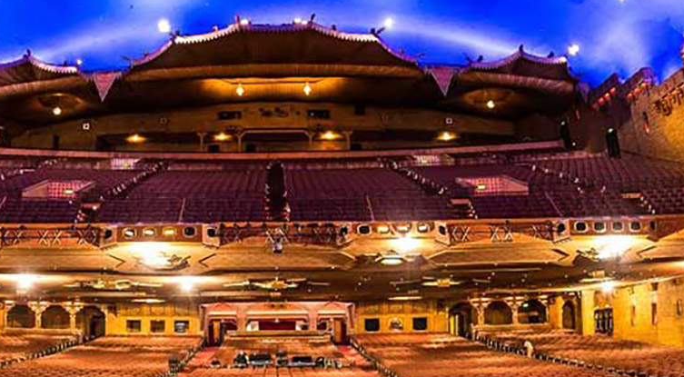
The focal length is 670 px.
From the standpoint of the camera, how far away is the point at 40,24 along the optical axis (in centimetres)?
3106

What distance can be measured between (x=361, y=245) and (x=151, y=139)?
2356 cm

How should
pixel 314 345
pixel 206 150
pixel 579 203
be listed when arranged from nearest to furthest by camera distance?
pixel 579 203 → pixel 314 345 → pixel 206 150

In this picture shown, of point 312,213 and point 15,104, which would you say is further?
point 15,104

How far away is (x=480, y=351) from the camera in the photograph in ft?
84.8

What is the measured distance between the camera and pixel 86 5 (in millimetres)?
30520

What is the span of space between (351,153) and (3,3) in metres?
18.2

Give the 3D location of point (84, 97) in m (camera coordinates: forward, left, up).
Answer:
(34.15, 13.50, 4.76)

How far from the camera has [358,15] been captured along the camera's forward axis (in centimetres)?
3368

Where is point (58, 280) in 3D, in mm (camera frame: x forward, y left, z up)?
(23874, 10359, -3360)

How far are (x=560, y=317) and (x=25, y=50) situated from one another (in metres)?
31.0

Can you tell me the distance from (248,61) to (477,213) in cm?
1713

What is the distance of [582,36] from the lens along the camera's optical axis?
32.4 metres

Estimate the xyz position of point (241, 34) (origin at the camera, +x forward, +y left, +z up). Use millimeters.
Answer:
(30463, 4649, 7050)

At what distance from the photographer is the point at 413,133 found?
39.5 metres

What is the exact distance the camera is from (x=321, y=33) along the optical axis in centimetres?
3063

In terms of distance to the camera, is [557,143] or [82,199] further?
[557,143]

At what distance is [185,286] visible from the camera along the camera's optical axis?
26.4 meters

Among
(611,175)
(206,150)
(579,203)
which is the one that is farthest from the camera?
(206,150)

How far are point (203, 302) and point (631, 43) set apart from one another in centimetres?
2250

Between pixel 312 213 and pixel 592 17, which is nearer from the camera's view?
pixel 312 213

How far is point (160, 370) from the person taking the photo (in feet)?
63.6

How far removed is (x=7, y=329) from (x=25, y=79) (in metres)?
13.0
